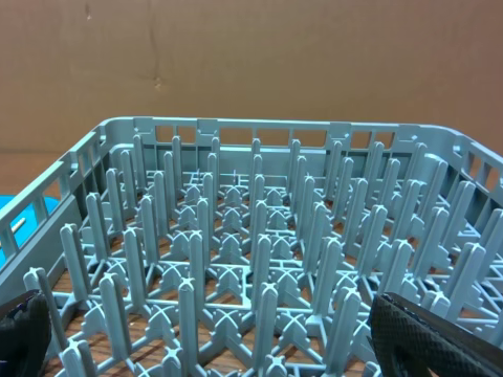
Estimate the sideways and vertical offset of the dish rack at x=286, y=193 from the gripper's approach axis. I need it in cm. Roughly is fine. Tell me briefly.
Shift 10 centimetres to the right and 13 centimetres down.
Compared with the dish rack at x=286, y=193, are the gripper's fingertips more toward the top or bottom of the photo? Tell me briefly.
The gripper's fingertips are nearer the bottom of the photo than the dish rack at x=286, y=193.
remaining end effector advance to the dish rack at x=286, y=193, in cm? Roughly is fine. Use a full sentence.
The fingertips would draw even with the dish rack at x=286, y=193 after a forward move of 35 centimetres.
